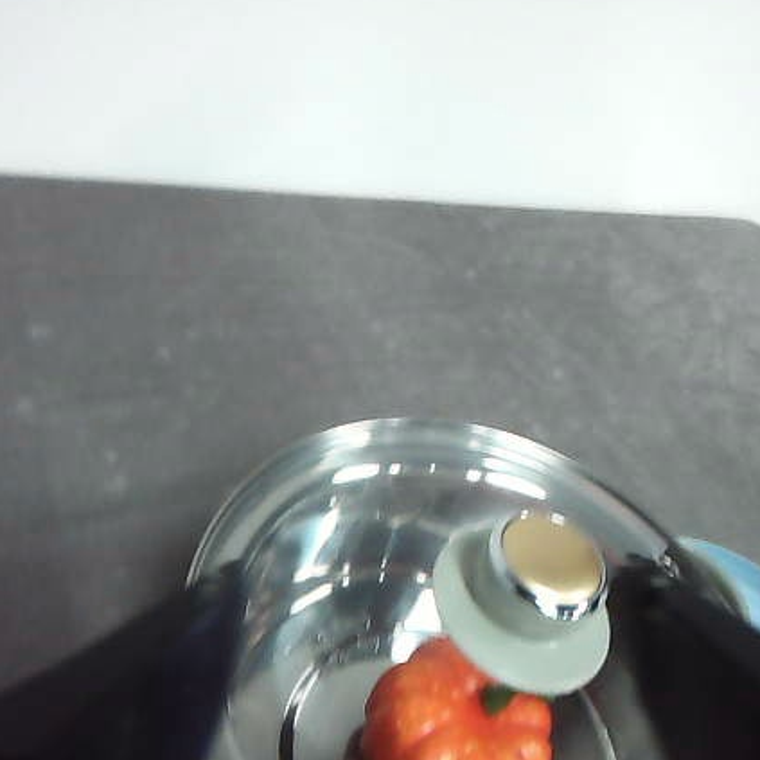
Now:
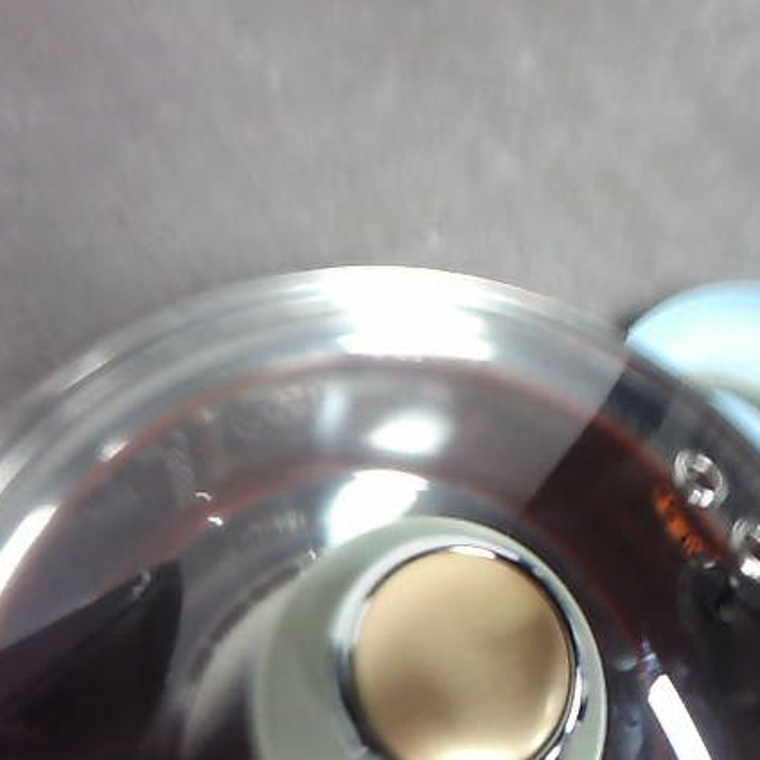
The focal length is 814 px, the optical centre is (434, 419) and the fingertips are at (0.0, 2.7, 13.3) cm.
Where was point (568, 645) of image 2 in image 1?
[599, 562]
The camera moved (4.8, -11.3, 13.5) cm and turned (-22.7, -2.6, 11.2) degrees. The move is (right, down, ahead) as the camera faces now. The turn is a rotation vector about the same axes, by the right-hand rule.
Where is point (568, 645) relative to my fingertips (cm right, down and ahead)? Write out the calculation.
In image 1: (599, 562)
Lens distortion: small
Without the rotation = (599, 562) rotated by (22.7, 2.6, -11.2) degrees = (634, 197)
Parallax in y = 197 - 645 = -448 px
Pixels from centre = 197 - 419 = -222 px
Depth = (focal length · move down - pixels from centre · move ahead) / parallax = (814 · (-11.3) - (-222) · 13.5) / (-448) = (-9198.2 - (-2997)) / (-448) = -6201.2 / (-448) = 13.8 cm
Right of the camera = (x - centre x) · depth / focal length = (568 - 434) · 13.8 / 814 = 2.3 cm
Down from the camera = (y - centre y) · depth / focal length = (645 - 419) · 13.8 / 814 = 3.8 cm
From the fingertips = (right, down, depth) - fingertips = (2.3, 3.8, 13.8) - (0.0, 2.7, 13.3) = (2.3, 1.1, 0.5) cm
Between the fingers? maybe
